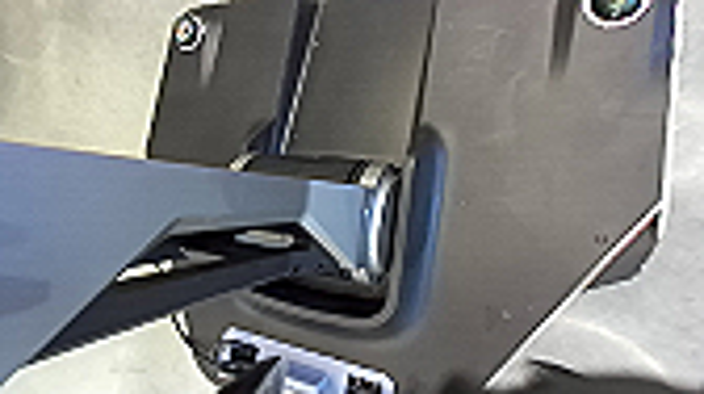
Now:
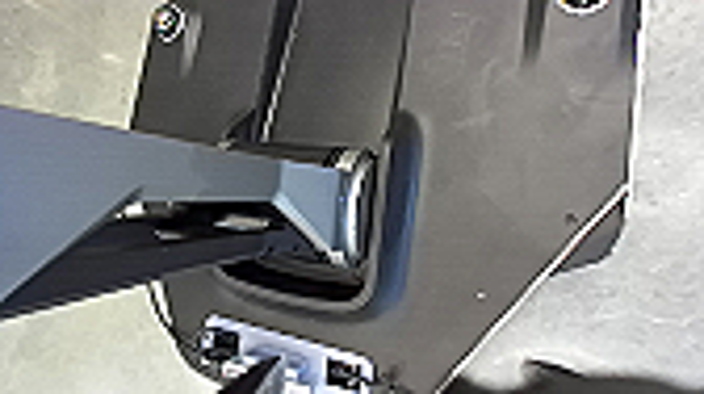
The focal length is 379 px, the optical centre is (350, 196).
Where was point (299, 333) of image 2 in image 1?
[319, 348]
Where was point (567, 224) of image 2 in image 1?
[596, 245]
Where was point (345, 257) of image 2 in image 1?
[367, 273]
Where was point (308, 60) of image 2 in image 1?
[327, 71]
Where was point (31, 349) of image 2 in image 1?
hidden
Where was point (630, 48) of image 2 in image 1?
[663, 63]
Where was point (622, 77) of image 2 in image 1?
[655, 94]
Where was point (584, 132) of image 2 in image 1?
[615, 148]
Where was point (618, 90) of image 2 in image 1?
[650, 106]
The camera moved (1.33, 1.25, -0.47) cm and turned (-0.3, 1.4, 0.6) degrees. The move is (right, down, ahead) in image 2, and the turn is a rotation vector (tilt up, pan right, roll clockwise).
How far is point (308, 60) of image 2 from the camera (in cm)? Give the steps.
Same point in image 1: (327, 71)
Lens distortion: small
With the camera's turn undone = (327, 71) rotated by (0.3, -1.4, -0.6) degrees = (316, 69)
Disparity in y = 69 - 60 = 9 px, too small to triangulate
Depth ≈ 51.5 cm
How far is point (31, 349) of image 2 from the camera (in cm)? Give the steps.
Same point in image 1: hidden, so can't triangulate
Depth ≈ 106.4 cm
